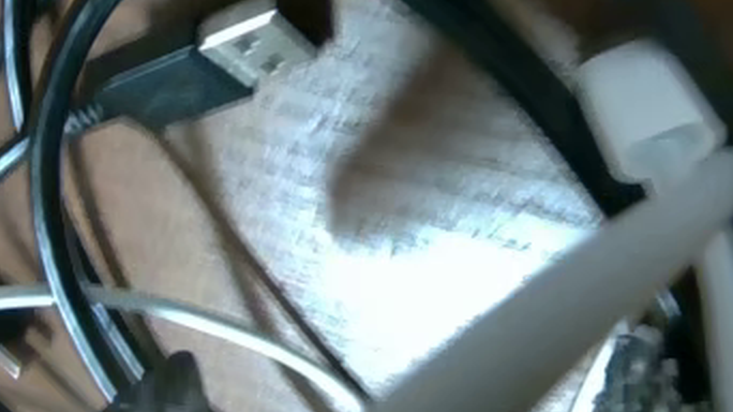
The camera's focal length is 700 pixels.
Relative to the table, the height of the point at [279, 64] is 0.0 cm.
